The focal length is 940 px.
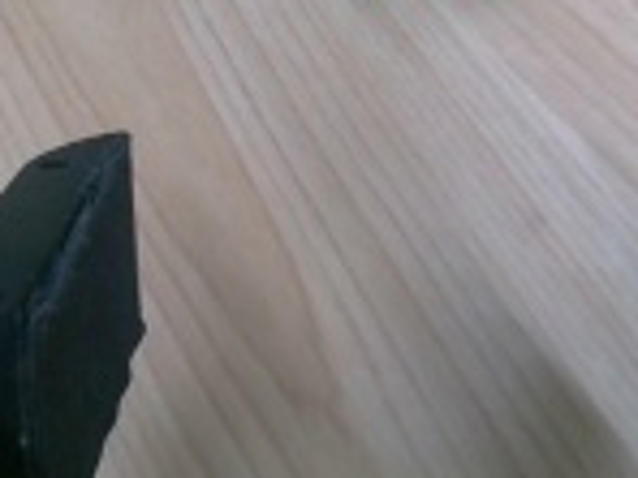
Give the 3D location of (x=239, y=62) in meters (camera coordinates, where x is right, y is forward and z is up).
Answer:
(-0.012, 0.141, 0.027)

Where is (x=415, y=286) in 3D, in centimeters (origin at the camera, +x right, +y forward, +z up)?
(1.3, 12.7, -0.6)

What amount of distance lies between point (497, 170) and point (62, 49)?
6.8 centimetres

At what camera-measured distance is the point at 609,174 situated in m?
0.134

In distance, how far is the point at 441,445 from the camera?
11.8 centimetres

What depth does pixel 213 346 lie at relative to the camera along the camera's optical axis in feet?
0.401

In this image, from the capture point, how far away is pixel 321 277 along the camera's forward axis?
0.127 m

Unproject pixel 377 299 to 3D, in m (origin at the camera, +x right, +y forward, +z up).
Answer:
(0.008, 0.126, -0.008)

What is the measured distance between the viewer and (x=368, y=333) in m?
0.123

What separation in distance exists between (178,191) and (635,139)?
0.067 m

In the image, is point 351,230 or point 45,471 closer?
point 45,471

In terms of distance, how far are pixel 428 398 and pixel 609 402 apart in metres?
0.023

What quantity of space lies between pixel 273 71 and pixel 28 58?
38mm

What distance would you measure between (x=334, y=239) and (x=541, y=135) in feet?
0.114

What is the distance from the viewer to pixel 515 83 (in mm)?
140

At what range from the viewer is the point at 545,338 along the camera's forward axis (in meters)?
0.124

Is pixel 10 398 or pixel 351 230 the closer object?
pixel 10 398

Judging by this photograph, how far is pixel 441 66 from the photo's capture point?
142 millimetres

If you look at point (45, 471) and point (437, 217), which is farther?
point (437, 217)

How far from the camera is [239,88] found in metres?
0.139

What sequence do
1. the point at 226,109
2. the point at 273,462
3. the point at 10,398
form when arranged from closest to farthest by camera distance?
the point at 10,398
the point at 273,462
the point at 226,109

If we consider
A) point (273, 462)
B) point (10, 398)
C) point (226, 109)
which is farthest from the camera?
point (226, 109)
